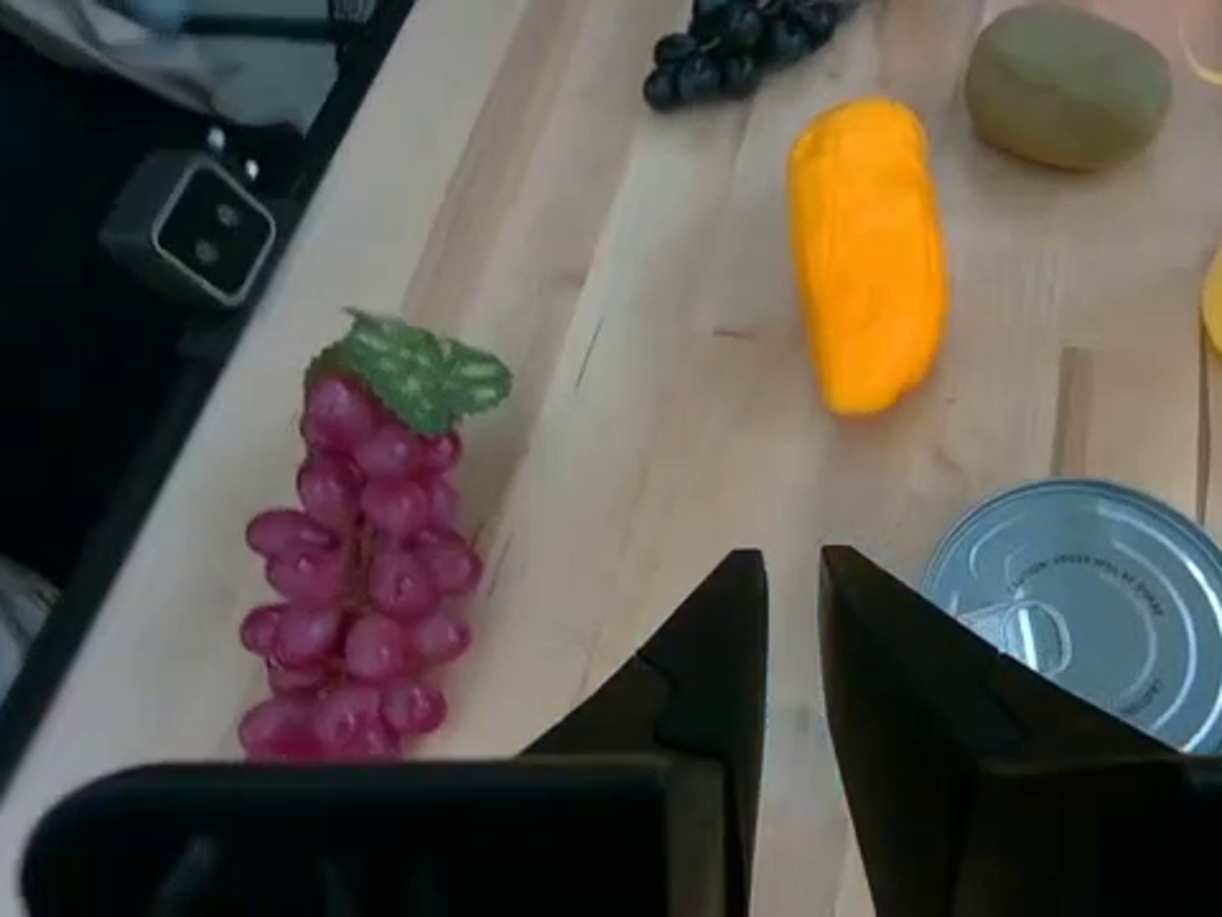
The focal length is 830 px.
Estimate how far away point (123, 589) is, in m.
0.303
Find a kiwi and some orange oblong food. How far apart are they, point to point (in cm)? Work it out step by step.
Kiwi: at (1070, 82), depth ≈ 27.7 cm
Orange oblong food: at (866, 250), depth ≈ 25.5 cm
Gap across the image ≈ 9.6 cm
Depth gap = 27.7 − 25.5 = 2.2 cm
Distance = √(gap across the image² + depth gap²) = √(9.6² + 2.2²) = 9.8 cm
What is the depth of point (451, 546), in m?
0.260
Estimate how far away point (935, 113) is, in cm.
33.0
